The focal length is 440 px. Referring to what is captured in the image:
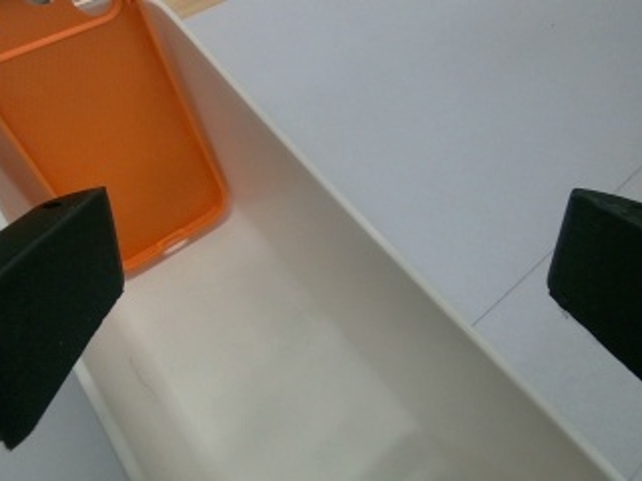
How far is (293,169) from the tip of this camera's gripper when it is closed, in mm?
56

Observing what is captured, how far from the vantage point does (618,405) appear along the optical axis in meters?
0.214

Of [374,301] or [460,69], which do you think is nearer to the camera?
[374,301]

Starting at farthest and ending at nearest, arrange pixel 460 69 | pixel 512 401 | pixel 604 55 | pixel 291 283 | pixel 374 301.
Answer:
1. pixel 604 55
2. pixel 460 69
3. pixel 291 283
4. pixel 374 301
5. pixel 512 401

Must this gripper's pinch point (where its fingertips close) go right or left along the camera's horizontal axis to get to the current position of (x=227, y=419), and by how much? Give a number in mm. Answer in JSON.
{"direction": "left", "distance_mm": 43}

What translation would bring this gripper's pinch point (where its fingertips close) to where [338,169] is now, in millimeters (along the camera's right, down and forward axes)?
(9, -39, 160)

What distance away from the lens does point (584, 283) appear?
0.264 feet

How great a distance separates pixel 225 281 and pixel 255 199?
1.83 inches

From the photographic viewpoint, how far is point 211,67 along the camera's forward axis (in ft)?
0.565

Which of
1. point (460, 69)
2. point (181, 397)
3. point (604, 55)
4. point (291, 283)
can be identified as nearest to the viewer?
point (181, 397)

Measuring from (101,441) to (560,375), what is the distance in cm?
21.8

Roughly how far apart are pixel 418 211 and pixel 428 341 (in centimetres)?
12.2

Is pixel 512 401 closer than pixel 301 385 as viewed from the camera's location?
Yes

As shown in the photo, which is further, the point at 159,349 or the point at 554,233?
the point at 554,233

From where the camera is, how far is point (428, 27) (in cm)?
34.4

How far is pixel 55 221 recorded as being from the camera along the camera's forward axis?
0.070 metres

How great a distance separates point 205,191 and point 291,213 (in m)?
0.070

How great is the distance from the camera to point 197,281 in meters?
0.223

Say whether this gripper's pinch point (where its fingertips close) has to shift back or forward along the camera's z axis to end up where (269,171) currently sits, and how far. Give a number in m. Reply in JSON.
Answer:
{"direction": "forward", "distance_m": 0.071}

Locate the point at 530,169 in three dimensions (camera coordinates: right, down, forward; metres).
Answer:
(0.134, -0.046, 0.282)

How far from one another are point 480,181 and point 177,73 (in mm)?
186

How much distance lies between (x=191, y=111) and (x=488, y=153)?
0.613ft

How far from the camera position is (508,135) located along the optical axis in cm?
29.4

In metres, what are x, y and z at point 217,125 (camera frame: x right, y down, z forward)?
(-0.048, -0.053, 0.200)

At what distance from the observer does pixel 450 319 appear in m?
0.130

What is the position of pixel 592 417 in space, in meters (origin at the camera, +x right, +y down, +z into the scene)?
(0.129, 0.085, 0.210)

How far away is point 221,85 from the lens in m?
0.174
